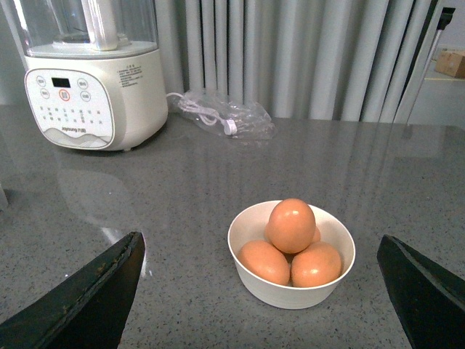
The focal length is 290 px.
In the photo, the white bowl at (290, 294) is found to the right of the gripper.
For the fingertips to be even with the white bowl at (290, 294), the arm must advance three inches.
